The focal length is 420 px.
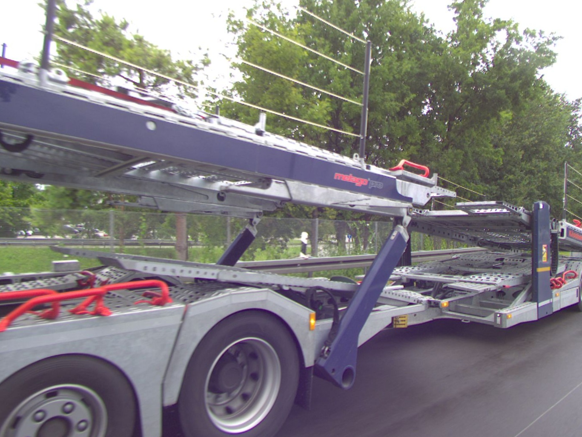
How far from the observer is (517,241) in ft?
34.5

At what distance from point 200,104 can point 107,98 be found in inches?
26.4

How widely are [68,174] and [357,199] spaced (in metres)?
2.84

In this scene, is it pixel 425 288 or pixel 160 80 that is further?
pixel 425 288

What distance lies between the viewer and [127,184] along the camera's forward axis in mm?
4638

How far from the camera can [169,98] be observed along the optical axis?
2.39 meters

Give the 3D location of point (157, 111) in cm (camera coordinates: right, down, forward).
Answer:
(-74, -57, 235)

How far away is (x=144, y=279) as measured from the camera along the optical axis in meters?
4.33

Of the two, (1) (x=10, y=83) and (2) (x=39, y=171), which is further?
(2) (x=39, y=171)

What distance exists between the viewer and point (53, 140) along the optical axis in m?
2.17

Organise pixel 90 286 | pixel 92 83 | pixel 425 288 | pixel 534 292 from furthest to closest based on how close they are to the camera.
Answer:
pixel 425 288 > pixel 534 292 > pixel 90 286 > pixel 92 83

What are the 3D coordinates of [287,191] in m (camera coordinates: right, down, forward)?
(-0.02, -0.18, 2.97)

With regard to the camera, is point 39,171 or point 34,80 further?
point 39,171

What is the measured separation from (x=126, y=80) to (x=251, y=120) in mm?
809

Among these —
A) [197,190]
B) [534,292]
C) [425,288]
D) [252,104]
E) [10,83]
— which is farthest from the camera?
[425,288]

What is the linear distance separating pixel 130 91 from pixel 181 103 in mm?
305

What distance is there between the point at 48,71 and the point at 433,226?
7.61m

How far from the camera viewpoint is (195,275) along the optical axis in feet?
17.3

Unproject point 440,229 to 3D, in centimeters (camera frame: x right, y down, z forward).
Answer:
(304, 20, 856)

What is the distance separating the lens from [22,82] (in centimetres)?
194

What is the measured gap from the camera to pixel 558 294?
21.8 ft

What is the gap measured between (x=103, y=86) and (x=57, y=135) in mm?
332

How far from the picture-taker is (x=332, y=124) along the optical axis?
10.7 feet
